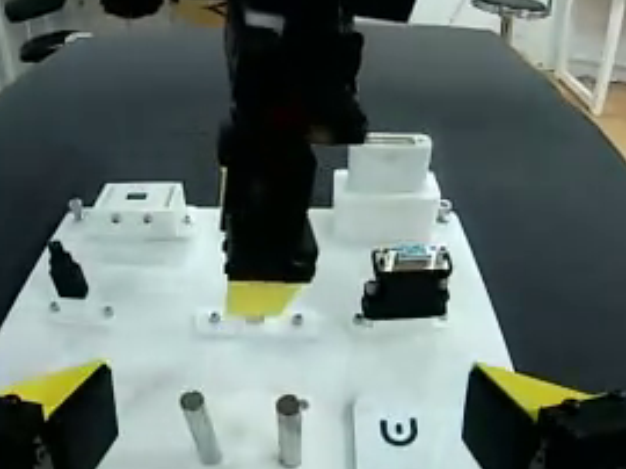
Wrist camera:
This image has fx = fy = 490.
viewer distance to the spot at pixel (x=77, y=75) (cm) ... 54.2
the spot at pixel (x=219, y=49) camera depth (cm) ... 60.4
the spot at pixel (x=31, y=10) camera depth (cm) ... 177.9
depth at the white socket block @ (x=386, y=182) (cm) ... 26.4
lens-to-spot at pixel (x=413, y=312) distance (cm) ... 21.9
